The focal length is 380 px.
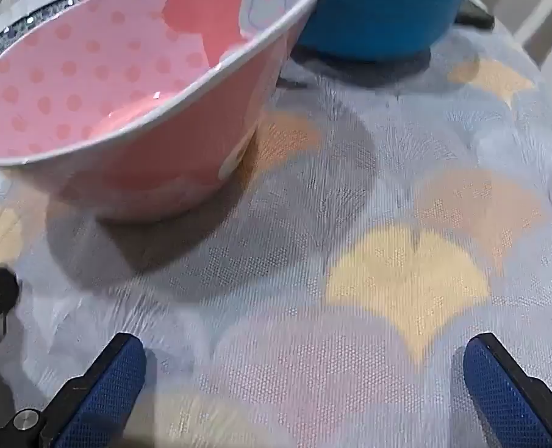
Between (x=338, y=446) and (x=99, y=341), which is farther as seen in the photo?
(x=99, y=341)

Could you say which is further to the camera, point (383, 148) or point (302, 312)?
point (383, 148)

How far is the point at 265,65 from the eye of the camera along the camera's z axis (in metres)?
0.090

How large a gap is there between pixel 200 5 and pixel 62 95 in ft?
0.263

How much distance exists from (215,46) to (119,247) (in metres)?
0.108

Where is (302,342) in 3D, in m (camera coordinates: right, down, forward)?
(0.008, 0.036, 0.111)

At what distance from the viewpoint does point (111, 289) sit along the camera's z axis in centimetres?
12.7

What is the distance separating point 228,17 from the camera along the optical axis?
160mm

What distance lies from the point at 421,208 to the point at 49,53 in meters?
0.183

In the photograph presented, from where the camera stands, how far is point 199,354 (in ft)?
0.365

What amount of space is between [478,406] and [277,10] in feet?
0.534

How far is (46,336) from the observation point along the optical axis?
117 mm

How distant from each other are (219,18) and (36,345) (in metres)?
0.165

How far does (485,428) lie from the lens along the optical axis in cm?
8.7

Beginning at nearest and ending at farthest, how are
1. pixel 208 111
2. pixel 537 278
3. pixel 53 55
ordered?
pixel 208 111
pixel 537 278
pixel 53 55

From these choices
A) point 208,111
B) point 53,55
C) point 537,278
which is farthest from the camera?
point 53,55

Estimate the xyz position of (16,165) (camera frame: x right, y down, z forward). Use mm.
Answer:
(-68, -15, 80)

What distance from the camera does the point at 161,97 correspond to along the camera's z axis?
18.5cm

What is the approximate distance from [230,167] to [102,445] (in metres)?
0.100

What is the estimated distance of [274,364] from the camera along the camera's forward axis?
0.353ft

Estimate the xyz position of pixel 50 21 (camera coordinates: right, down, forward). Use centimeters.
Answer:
(-11.2, -9.9, 14.1)

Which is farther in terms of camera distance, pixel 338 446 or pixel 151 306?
pixel 151 306

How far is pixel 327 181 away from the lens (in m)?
0.149
